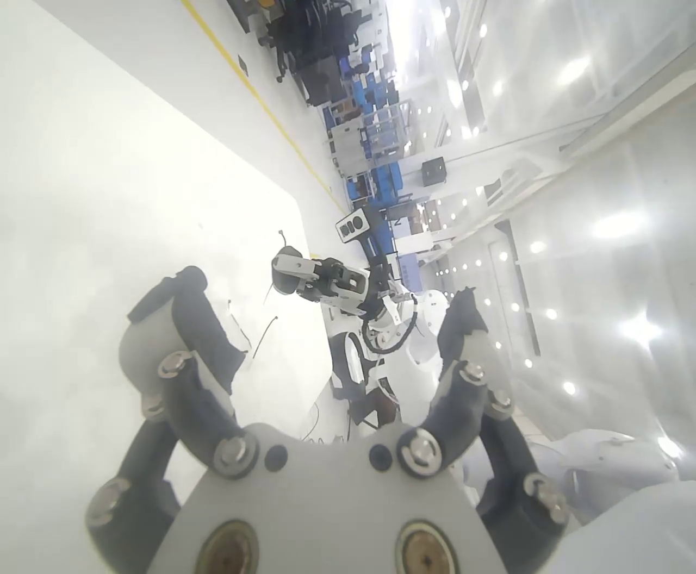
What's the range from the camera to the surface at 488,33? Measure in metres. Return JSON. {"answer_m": 4.32}
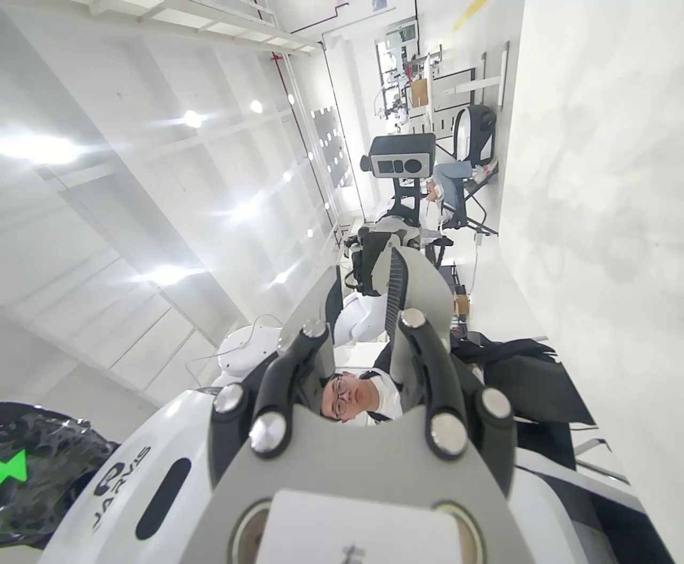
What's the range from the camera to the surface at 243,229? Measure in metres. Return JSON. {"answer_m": 4.61}
